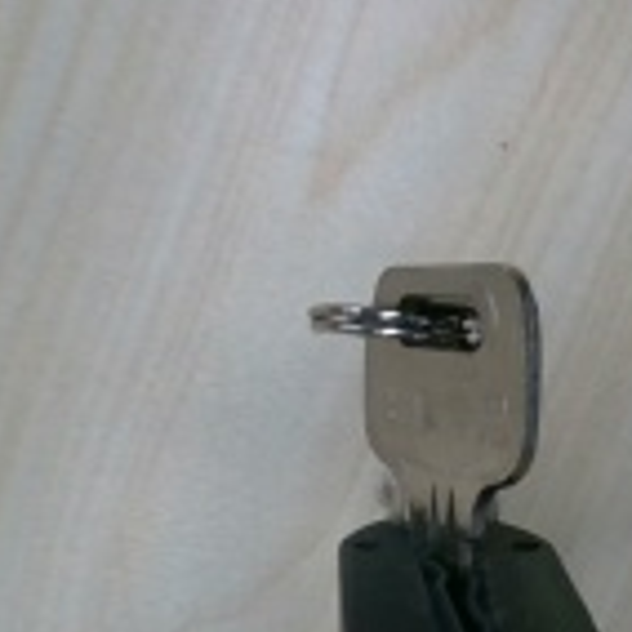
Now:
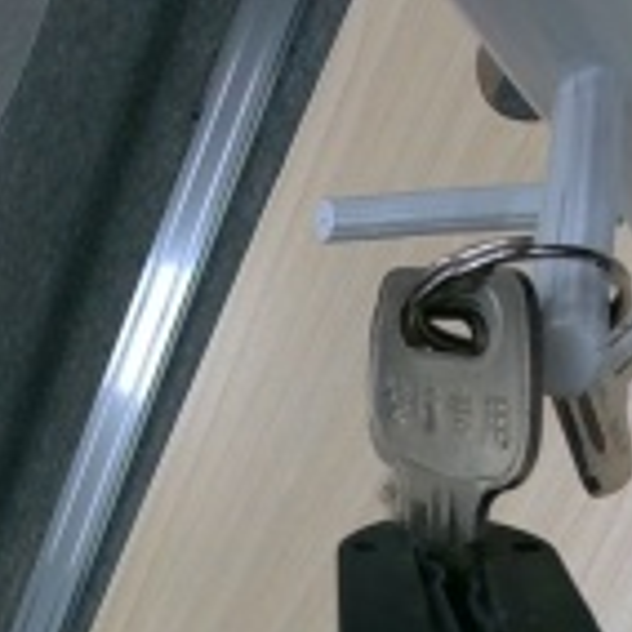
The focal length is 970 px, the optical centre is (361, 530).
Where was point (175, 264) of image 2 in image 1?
out of view
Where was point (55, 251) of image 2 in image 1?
out of view
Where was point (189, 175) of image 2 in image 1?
out of view
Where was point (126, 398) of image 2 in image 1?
out of view
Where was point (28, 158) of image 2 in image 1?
out of view
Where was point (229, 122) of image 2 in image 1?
out of view
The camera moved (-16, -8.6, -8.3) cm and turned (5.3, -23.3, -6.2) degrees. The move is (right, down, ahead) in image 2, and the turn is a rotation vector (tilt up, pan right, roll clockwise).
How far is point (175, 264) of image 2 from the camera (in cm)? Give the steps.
Match in image 1: out of view, so can't triangulate
Depth by eye ≈ 114.4 cm
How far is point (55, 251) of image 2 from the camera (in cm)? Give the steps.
Match in image 1: out of view, so can't triangulate
Depth by eye ≈ 124.1 cm
